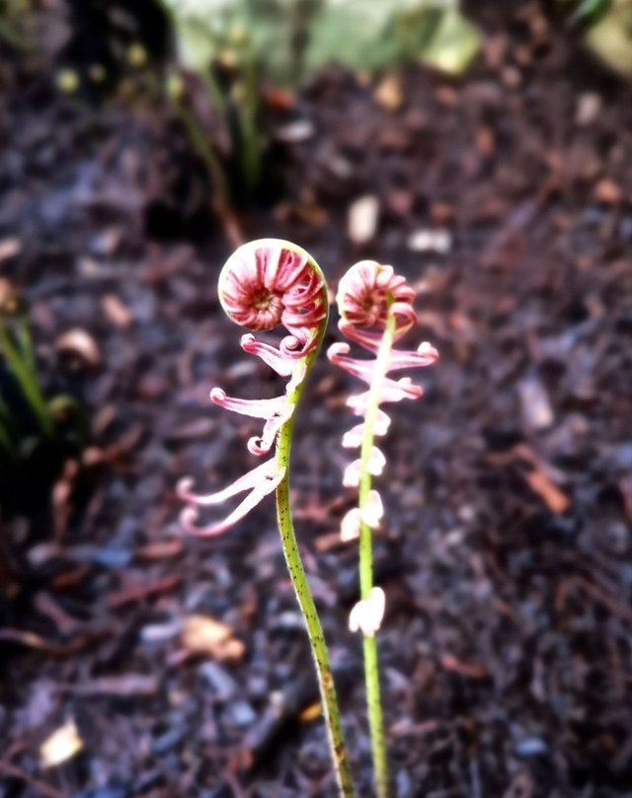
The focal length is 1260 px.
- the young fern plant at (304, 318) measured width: 0.04 metres.
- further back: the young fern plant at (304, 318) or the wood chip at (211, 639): The wood chip.
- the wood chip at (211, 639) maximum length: 0.03 metres.
